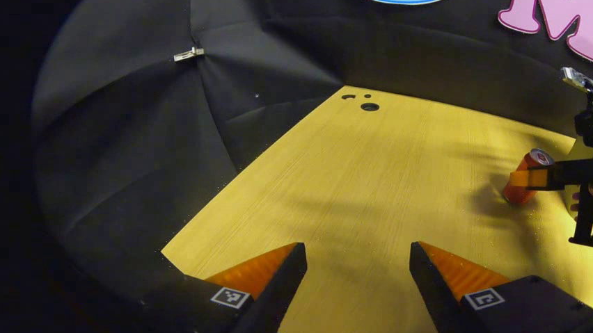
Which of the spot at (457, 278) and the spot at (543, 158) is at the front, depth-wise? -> The spot at (457, 278).
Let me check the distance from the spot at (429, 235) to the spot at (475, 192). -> 14.9 centimetres.
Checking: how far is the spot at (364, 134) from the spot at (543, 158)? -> 39.8 centimetres.
